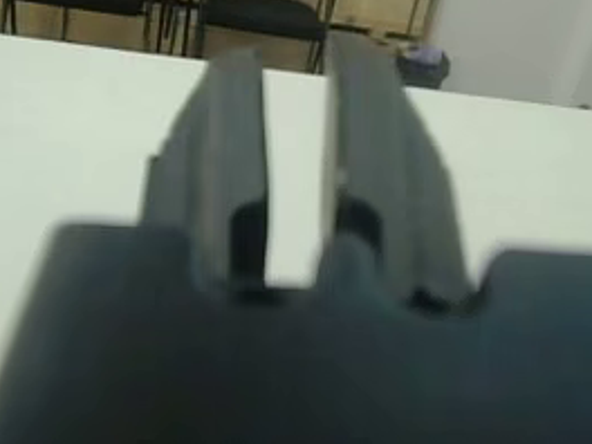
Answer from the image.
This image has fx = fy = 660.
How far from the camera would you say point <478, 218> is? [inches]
18.1 in
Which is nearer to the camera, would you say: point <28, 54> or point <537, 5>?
Point <28, 54>
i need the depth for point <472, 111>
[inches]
26.8 in
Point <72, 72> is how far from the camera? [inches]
22.7 in
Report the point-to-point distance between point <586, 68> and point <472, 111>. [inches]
91.5 in
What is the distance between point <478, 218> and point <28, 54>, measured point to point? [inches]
16.7 in
